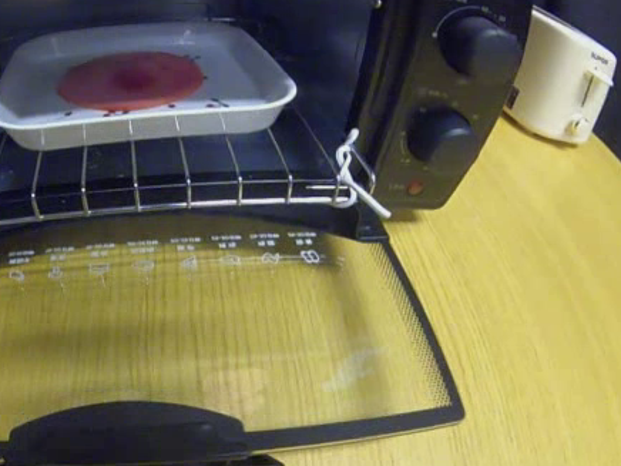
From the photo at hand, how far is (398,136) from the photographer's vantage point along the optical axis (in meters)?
0.236

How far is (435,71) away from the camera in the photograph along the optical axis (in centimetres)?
20.5

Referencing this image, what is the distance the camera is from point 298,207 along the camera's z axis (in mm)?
232

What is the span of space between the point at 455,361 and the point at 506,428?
0.168 ft

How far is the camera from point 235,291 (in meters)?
0.232

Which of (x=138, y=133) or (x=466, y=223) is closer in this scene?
(x=138, y=133)

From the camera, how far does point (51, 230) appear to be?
23.4cm

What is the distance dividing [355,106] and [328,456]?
185 mm

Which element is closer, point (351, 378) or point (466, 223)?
point (351, 378)

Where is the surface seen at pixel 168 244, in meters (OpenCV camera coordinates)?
(-0.076, 0.006, 0.245)

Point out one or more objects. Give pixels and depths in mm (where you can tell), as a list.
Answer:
- black toaster oven (443, 84): 213 mm
- white appliance (564, 74)
- wire rack (116, 177)
- white tray (251, 77): 240 mm

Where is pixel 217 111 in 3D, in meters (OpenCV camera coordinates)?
(-0.038, -0.064, 0.205)

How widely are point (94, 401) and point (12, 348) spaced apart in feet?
0.175

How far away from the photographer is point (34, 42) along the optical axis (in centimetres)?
23.5

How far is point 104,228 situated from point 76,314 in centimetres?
6.5

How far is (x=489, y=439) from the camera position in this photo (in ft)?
0.685

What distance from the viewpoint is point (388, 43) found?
0.194 m

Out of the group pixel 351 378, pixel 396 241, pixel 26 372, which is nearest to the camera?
pixel 26 372
